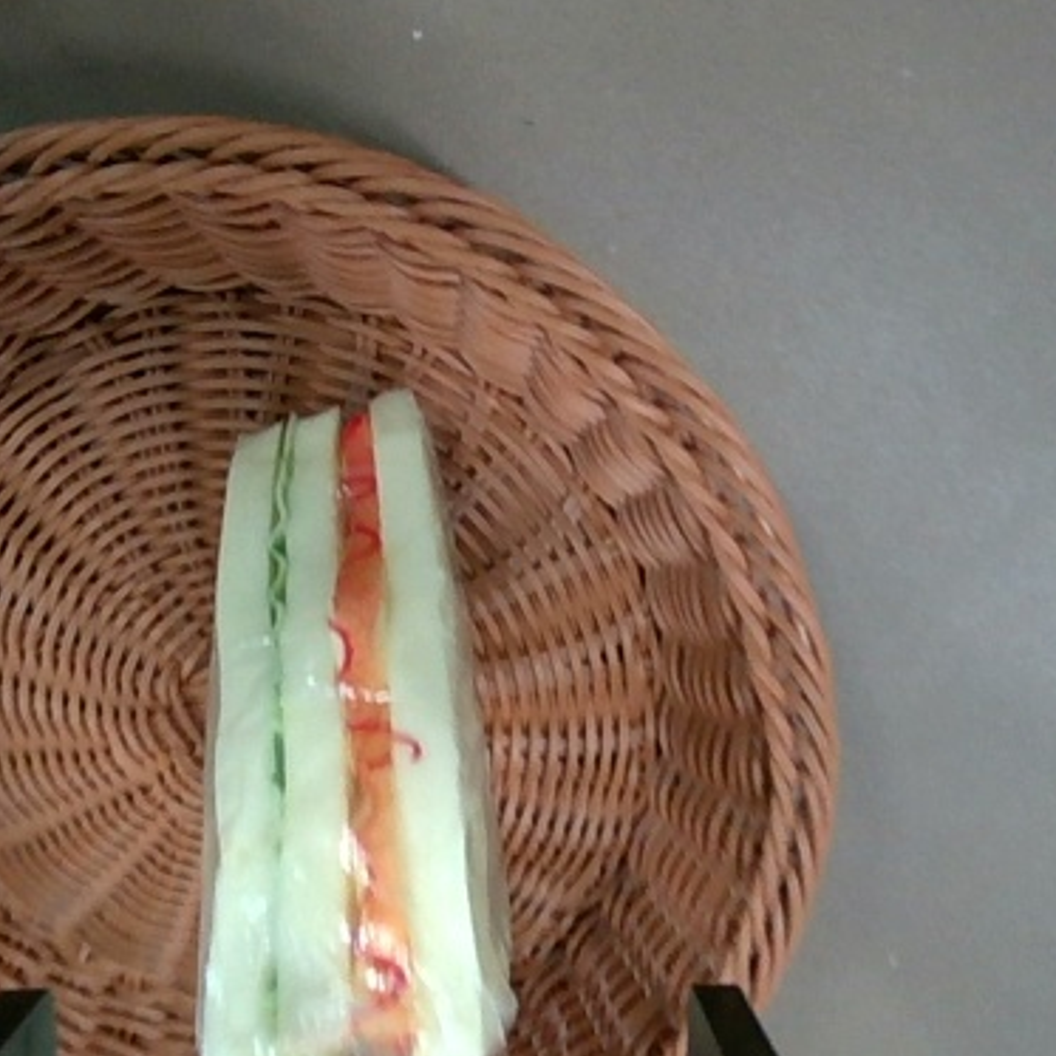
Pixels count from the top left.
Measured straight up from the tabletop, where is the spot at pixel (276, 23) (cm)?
0.0
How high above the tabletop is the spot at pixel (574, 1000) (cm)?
2.8
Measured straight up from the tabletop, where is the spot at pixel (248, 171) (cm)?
5.8
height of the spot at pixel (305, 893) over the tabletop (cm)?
11.6
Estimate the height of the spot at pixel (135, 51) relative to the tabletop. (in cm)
0.0
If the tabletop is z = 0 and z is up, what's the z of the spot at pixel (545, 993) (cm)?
2.3
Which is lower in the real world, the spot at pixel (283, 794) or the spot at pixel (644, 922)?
spot at pixel (644, 922)
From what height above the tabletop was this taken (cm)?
28.2
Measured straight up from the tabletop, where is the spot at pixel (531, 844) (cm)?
2.0
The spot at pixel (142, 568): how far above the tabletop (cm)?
1.9
